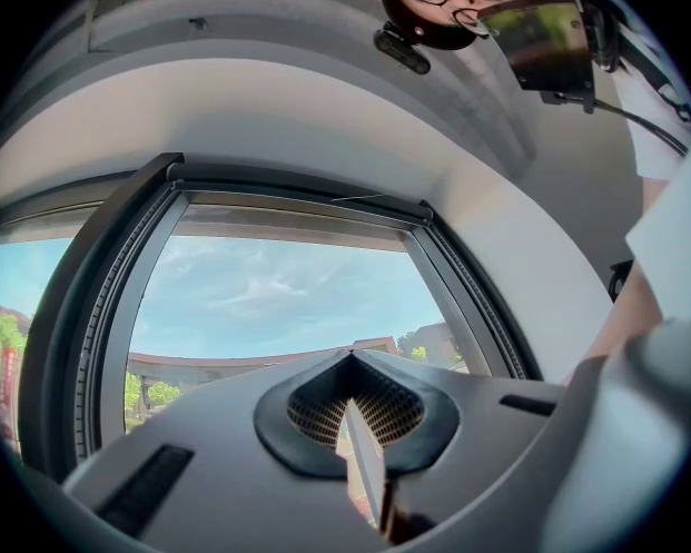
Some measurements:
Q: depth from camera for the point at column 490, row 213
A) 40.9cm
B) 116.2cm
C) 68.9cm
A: A)
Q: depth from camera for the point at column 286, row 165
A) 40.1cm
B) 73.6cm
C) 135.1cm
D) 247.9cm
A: A)
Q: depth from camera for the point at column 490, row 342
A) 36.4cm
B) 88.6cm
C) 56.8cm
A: A)
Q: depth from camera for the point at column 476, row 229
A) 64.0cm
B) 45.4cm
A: B)
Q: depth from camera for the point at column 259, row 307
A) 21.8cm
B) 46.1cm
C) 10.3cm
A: B)
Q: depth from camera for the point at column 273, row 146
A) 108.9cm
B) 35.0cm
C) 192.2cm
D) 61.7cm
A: B)
